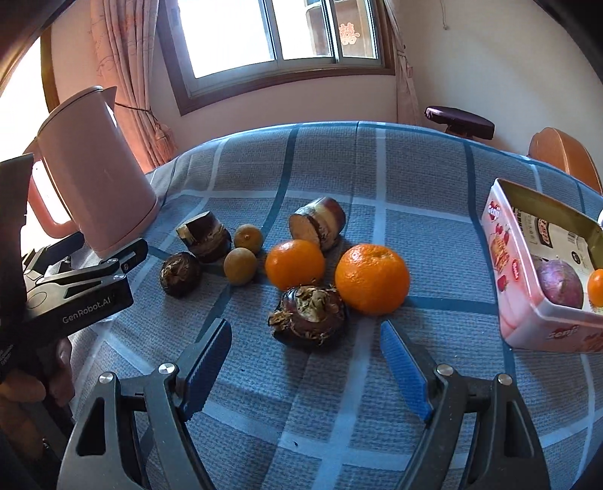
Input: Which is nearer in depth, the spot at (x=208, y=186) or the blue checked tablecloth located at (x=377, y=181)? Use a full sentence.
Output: The spot at (x=208, y=186) and the blue checked tablecloth located at (x=377, y=181) differ in depth, and the closer of them is the blue checked tablecloth located at (x=377, y=181).
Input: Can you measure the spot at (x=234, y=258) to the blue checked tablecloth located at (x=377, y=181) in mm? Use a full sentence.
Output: In the real scene, the spot at (x=234, y=258) and the blue checked tablecloth located at (x=377, y=181) are separated by 163 mm, point to point.
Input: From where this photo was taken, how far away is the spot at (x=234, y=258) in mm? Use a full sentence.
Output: The camera sees the spot at (x=234, y=258) at a depth of 167 mm.
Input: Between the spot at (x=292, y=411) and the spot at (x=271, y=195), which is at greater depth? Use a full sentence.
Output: Ranking the spot at (x=292, y=411) and the spot at (x=271, y=195) by depth, the farther comes out as the spot at (x=271, y=195).
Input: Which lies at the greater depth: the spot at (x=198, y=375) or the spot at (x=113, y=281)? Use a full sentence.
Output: As for the spot at (x=198, y=375) and the spot at (x=113, y=281), the farther away is the spot at (x=113, y=281).
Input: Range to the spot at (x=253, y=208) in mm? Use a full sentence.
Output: The spot at (x=253, y=208) appears at a camera distance of 243 mm.
